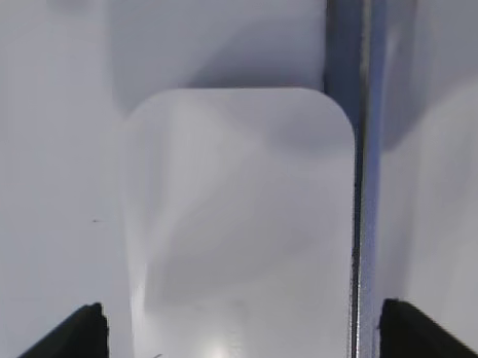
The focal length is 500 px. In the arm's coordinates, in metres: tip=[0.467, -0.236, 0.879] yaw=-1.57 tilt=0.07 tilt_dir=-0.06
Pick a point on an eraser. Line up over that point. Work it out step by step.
Eraser: at (239, 279)
Spot straight below the gripper: (239, 285)
Offset right in the image ≈ 0.000 m
Offset up in the image ≈ 0.002 m
Image right, in the arm's axes = (cos(yaw), sin(yaw)) = (cos(-1.57), sin(-1.57)) = (0.001, -1.000)
Image up, in the arm's axes = (-sin(yaw), cos(yaw)) = (1.000, 0.001)
Move = offset right × image right + offset up × image up = 0.000 × (0.001, -1.000) + 0.002 × (1.000, 0.001) = (0.002, 0.000) m
New position = tip + move = (0.467, -0.236) + (0.002, 0.000) = (0.469, -0.236) m
Distance to move = √(0.002² + 0.000²) = 0.002 m
Lined up before the move (within 0.02 m)? 0.002 < 0.02, so yes
